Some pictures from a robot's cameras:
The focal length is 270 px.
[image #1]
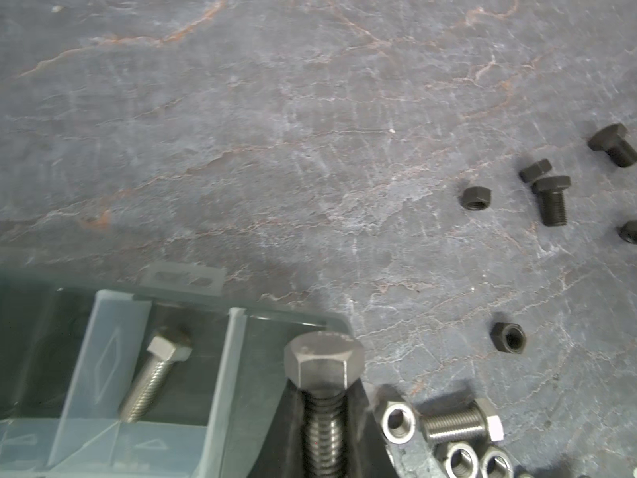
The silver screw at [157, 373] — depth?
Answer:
In camera coordinates, the silver screw at [157, 373] has a depth of 16.2 cm.
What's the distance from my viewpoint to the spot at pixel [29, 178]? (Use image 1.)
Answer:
Measured from the camera, the spot at pixel [29, 178] is 19.7 cm away.
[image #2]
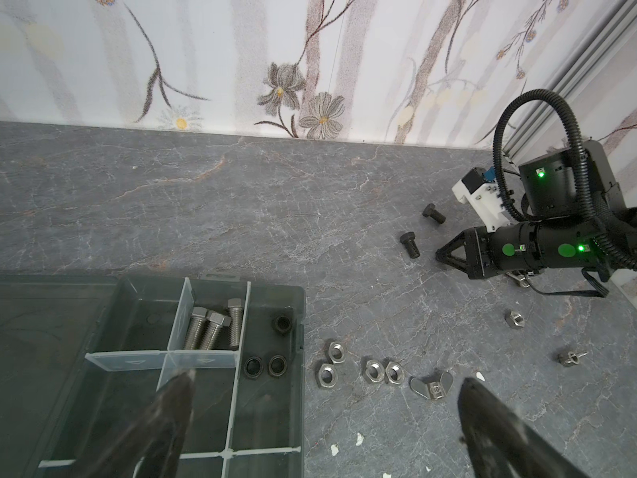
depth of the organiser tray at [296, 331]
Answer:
The z-distance from the camera to the organiser tray at [296, 331] is 29.4 cm.
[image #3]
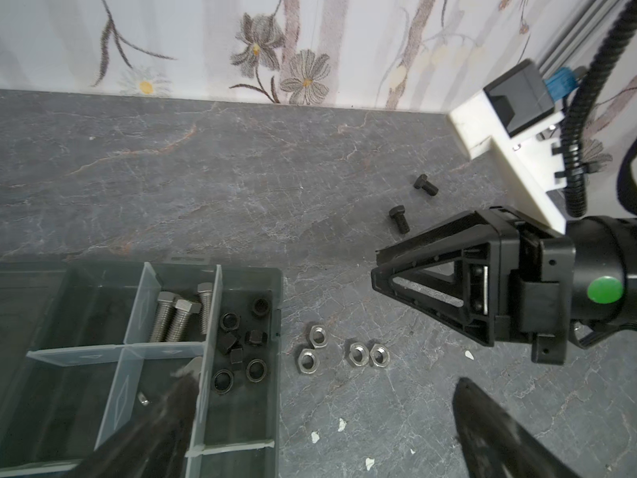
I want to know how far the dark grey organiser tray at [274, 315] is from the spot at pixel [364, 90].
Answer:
Measured in 3D, the distance from the dark grey organiser tray at [274, 315] to the spot at pixel [364, 90] is 51.1 cm.
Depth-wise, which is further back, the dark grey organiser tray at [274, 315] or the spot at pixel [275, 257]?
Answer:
Between the dark grey organiser tray at [274, 315] and the spot at pixel [275, 257], the object deeper in the scene is the spot at pixel [275, 257].
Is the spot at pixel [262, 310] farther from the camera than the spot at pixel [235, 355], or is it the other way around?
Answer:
As for the spot at pixel [262, 310] and the spot at pixel [235, 355], the farther away is the spot at pixel [262, 310].
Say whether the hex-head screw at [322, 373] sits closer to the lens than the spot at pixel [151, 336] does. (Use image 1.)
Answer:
Yes.
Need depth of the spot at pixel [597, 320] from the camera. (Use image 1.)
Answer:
The range from the camera to the spot at pixel [597, 320] is 22.6 cm.
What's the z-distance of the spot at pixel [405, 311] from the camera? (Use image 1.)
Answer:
From where the picture was taken, the spot at pixel [405, 311] is about 20.8 cm away.
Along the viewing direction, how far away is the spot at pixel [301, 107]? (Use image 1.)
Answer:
From the lens, the spot at pixel [301, 107] is about 23.5 cm away.
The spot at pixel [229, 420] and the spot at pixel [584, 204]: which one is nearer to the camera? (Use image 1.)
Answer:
Comparing the spot at pixel [229, 420] with the spot at pixel [584, 204], the nearer to the camera is the spot at pixel [229, 420].
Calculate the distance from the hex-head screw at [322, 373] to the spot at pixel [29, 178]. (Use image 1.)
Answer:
From the hex-head screw at [322, 373] to the spot at pixel [29, 178] it is 25.2 cm.
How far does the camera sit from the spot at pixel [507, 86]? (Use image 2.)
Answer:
The camera is separated from the spot at pixel [507, 86] by 64.2 cm.
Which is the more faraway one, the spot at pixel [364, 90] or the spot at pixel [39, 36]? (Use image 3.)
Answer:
In terms of distance to the camera, between the spot at pixel [364, 90] and the spot at pixel [39, 36] the larger belongs to the spot at pixel [364, 90].
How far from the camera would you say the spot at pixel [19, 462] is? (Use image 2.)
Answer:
The spot at pixel [19, 462] appears at a camera distance of 23.3 cm.
